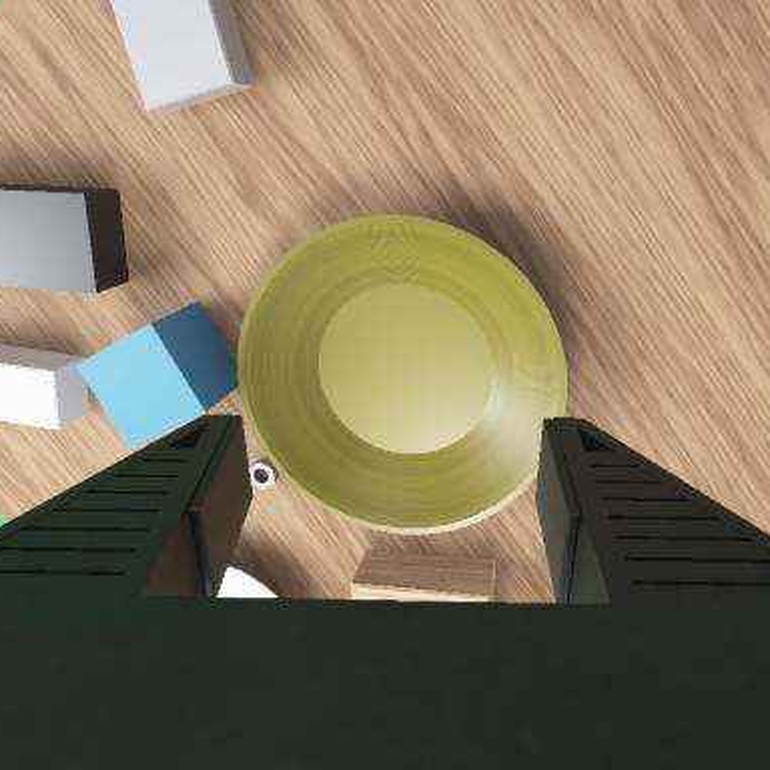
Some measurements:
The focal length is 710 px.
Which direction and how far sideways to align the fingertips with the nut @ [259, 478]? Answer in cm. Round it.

Left 8cm

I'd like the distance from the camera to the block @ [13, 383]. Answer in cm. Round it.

34cm

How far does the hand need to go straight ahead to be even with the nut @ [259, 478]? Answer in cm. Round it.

19cm

